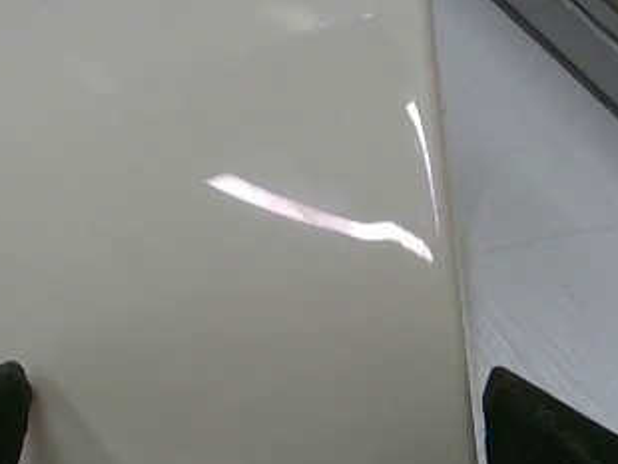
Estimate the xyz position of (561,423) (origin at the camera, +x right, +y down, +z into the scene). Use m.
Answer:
(0.036, 0.028, 0.112)

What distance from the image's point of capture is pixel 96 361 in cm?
14.3

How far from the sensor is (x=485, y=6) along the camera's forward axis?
473mm

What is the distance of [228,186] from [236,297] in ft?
0.07

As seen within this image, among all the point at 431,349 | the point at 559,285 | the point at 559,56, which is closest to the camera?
the point at 431,349

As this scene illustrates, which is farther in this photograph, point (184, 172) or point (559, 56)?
point (559, 56)

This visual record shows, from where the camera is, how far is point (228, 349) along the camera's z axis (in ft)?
0.46

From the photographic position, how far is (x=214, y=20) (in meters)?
0.15

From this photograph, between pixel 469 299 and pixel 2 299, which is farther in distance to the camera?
pixel 469 299

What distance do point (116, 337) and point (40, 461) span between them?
0.03m

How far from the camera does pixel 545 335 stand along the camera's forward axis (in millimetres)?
369

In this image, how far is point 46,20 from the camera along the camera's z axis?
16.3 cm

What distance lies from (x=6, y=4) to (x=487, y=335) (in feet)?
0.90

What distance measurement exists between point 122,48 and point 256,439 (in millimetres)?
80

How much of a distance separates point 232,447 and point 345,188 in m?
0.05

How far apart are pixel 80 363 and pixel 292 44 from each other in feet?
0.23

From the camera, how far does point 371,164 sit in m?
0.14

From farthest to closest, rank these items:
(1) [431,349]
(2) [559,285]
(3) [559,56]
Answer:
1. (3) [559,56]
2. (2) [559,285]
3. (1) [431,349]

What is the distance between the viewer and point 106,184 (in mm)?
147

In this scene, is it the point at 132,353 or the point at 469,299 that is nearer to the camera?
the point at 132,353

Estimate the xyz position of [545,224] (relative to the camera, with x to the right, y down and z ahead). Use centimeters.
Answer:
(11.8, -0.3, 39.7)

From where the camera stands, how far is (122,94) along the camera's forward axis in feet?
0.50

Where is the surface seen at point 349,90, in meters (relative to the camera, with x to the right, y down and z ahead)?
(0.007, -0.025, 0.145)
